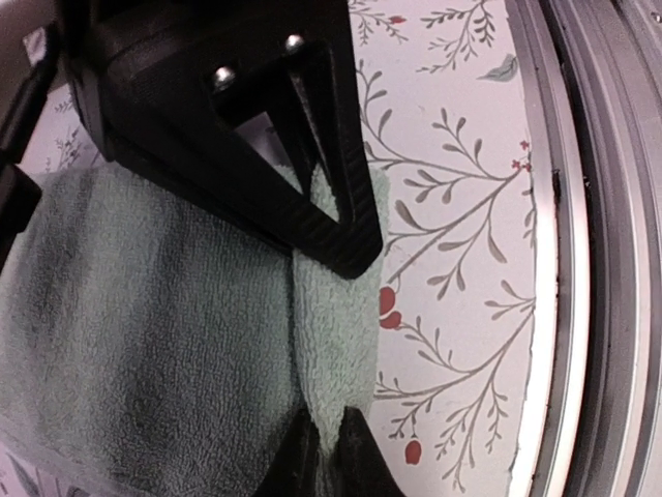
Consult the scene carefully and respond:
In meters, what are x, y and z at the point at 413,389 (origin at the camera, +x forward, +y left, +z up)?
(0.104, -0.027, -0.047)

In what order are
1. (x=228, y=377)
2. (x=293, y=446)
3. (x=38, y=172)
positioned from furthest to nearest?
(x=38, y=172) > (x=228, y=377) > (x=293, y=446)

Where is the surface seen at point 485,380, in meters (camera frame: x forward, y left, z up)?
(0.102, -0.052, -0.045)

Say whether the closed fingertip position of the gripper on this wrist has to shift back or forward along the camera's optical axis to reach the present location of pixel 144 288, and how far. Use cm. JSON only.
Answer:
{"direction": "forward", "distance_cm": 2.0}

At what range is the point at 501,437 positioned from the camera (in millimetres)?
96

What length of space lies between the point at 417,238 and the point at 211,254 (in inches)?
2.73

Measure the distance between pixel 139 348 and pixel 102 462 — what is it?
5.0cm

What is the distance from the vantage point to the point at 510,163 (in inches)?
4.73

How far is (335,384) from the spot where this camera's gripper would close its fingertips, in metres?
0.012

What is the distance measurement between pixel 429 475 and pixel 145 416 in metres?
0.098

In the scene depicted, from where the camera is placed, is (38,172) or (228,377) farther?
(38,172)

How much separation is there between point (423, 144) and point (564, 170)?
0.243 ft

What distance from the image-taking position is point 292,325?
0.104 metres

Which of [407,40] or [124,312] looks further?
[407,40]

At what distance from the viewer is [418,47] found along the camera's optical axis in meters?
0.138

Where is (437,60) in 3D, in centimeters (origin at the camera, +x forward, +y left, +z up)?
(13.6, -4.8, 8.0)

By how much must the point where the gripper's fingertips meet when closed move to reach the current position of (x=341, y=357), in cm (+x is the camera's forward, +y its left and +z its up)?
(0.5, -0.4, 1.9)

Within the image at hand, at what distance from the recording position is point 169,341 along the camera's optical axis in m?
0.107

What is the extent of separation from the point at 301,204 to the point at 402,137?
0.063m

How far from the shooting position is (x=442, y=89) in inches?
5.17

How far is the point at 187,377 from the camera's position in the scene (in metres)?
0.102

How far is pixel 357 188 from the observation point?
0.313 ft

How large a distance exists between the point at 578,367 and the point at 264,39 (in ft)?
0.517

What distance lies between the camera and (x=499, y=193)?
0.118 metres

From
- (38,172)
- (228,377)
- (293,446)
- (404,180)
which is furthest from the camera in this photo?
(38,172)

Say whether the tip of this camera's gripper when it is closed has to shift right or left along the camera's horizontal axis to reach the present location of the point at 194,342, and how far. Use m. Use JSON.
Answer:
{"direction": "left", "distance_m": 0.043}
